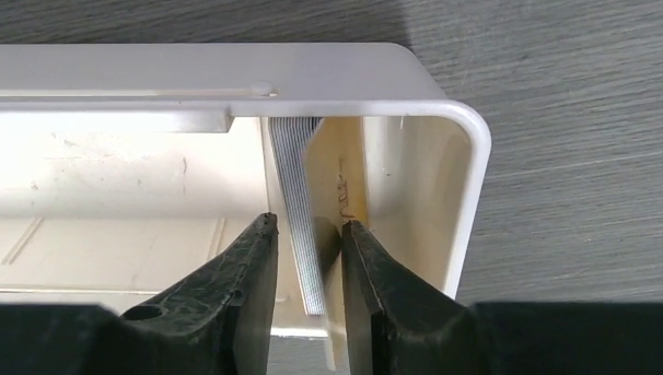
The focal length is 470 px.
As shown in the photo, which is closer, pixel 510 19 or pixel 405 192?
pixel 510 19

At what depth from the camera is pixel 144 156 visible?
0.648 feet

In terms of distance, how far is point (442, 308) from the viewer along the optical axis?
0.079 metres

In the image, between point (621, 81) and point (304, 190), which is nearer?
point (304, 190)

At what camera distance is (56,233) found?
210 mm

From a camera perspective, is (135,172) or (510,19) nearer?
(510,19)

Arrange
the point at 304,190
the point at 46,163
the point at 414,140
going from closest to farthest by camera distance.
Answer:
the point at 304,190
the point at 414,140
the point at 46,163

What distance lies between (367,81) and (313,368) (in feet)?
0.743

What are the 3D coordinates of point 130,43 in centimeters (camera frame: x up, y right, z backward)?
(5.4, -7.4, -17.1)

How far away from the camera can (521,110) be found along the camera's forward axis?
0.618 feet

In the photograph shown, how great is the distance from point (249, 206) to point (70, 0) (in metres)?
0.106

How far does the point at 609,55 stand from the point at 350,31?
0.315 feet

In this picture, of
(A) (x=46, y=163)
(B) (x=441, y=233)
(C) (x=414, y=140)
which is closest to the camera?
(B) (x=441, y=233)

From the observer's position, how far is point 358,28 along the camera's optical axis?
0.168 meters

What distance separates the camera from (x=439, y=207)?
0.151 m

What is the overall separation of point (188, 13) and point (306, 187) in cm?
8.3

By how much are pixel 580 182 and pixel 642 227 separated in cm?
4.6

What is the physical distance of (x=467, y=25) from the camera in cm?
16.7

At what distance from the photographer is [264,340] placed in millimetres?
110

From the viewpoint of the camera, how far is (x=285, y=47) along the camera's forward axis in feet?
0.536

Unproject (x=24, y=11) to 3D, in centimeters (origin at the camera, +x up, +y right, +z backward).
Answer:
(6.3, -11.1, -16.3)

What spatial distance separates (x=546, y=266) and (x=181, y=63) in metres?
0.199

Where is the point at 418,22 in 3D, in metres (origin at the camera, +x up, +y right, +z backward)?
(0.059, 0.031, -0.167)
